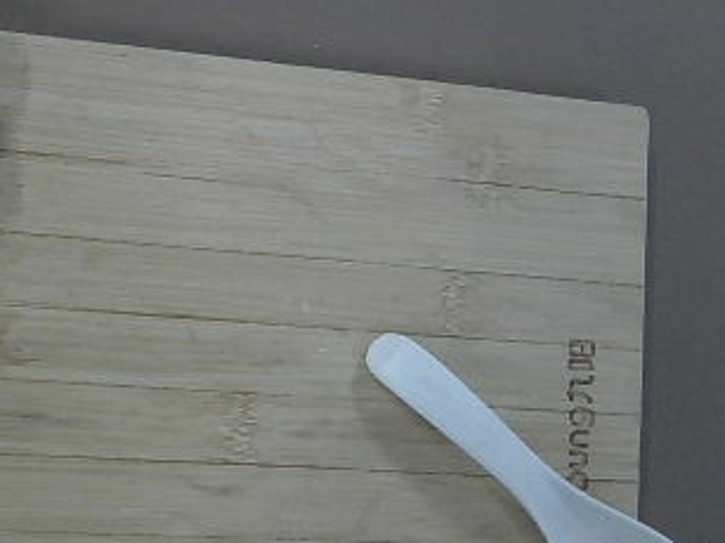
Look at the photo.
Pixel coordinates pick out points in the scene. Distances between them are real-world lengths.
- What distance separates the point at [508, 180] from the point at [638, 343]? Tell me briefly.
- roughly 7.5 cm
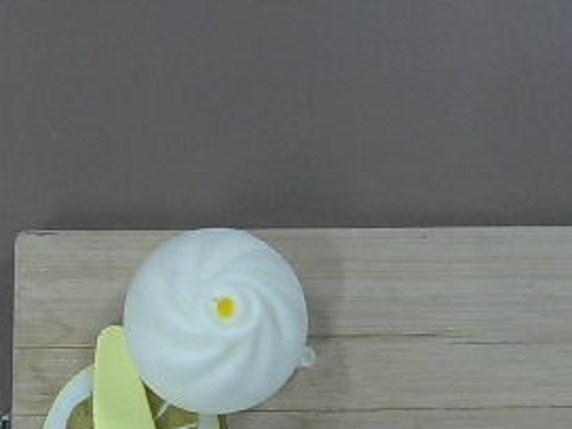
- What distance separates the point at [414, 305] from the point at [239, 165]? Tell me briefly.
- roughly 8.3 cm
